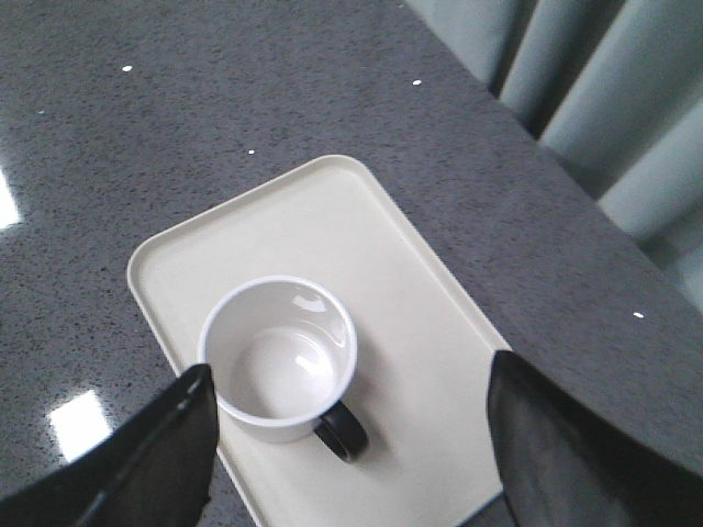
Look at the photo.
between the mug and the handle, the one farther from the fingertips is the mug.
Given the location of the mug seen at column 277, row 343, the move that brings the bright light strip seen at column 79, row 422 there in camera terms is 131mm right, 48mm up and 36mm forward.
